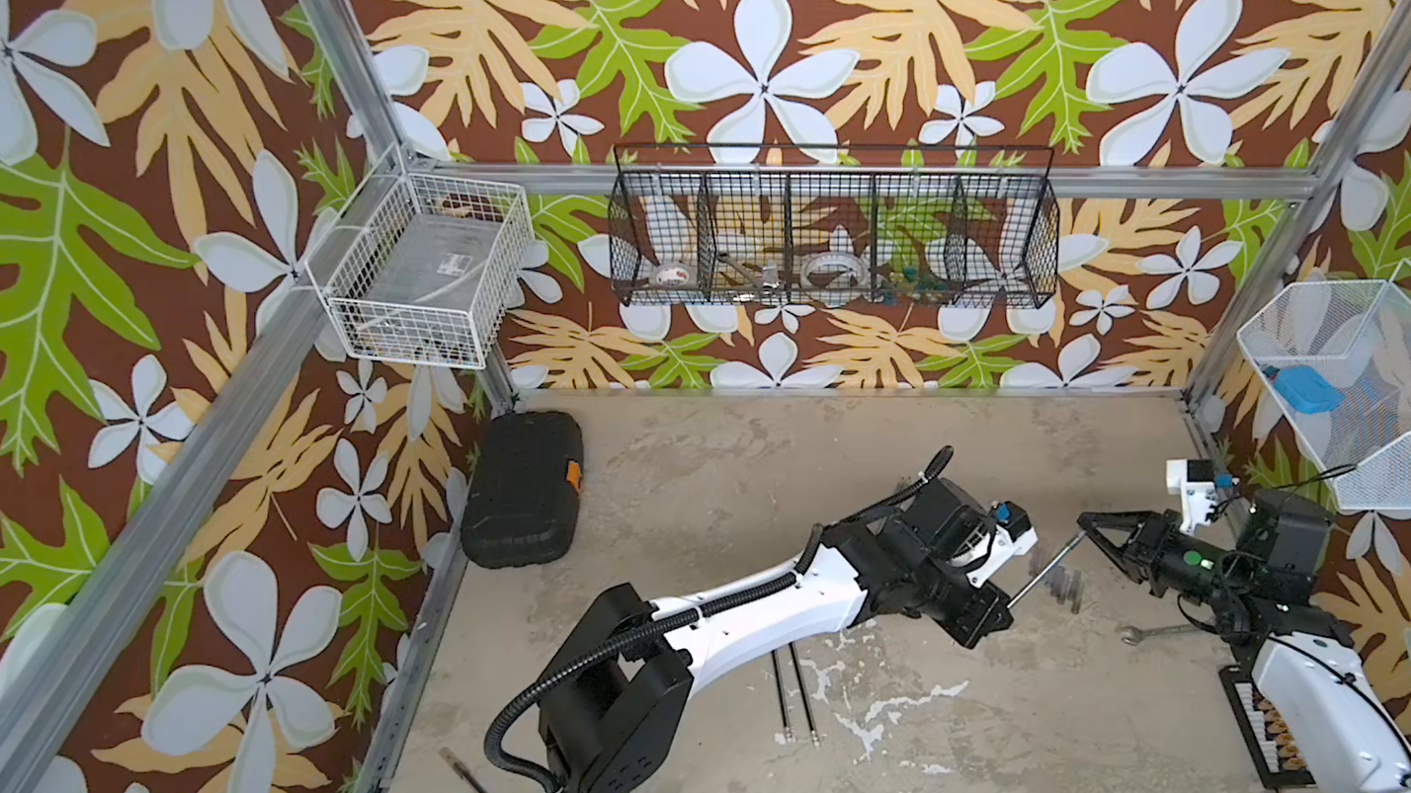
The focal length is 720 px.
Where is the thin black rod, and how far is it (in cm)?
(448, 753), 86.1 cm
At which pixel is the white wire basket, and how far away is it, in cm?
(432, 271), 86.9 cm
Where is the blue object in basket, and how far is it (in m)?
(1310, 392), 0.869 m
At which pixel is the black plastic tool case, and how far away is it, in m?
(524, 495), 1.016 m
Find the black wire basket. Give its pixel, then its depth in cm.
(941, 227), 99.2 cm
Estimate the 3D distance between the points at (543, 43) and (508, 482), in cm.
57.0
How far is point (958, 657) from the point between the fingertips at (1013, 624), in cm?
15.5
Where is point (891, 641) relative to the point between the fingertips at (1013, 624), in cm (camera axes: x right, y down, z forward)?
-11.9, 5.5, 14.9
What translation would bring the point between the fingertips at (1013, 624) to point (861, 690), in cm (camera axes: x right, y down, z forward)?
-16.2, 10.5, 10.3
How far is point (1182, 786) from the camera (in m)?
0.838
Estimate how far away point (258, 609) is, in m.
0.726
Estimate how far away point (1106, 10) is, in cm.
81.0
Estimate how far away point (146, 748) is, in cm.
59.2
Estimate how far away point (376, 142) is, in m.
0.889
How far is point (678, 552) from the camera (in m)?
1.035
